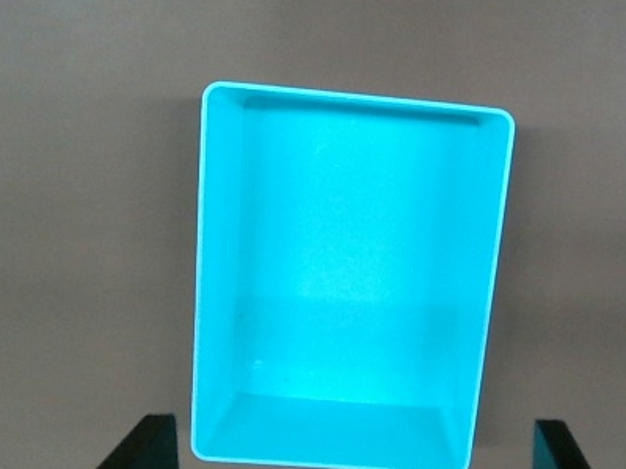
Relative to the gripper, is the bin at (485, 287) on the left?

No.

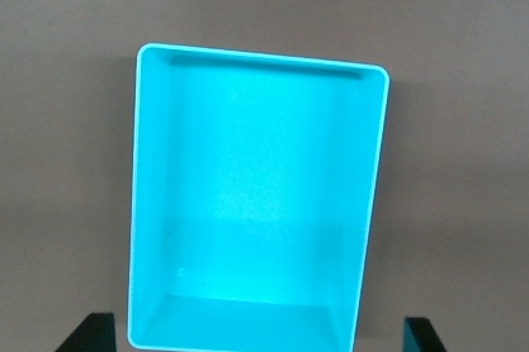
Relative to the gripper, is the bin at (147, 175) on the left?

Yes.

